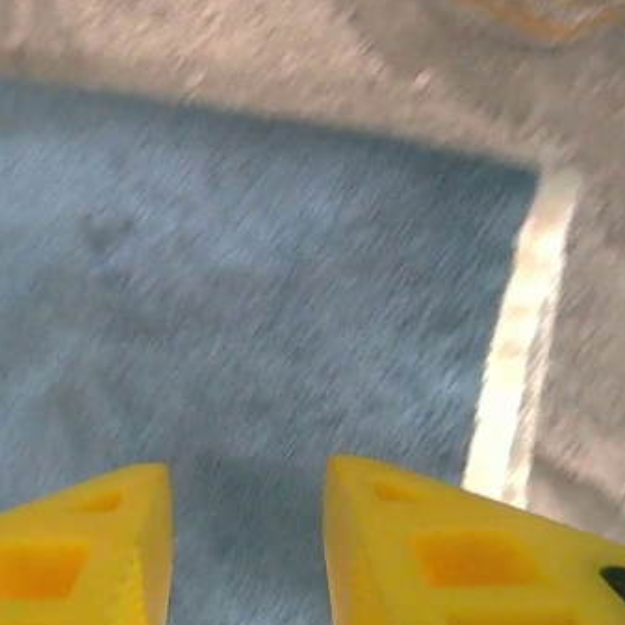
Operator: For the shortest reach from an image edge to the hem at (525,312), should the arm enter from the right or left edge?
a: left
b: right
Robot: b
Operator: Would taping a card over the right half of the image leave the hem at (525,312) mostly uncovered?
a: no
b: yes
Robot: a
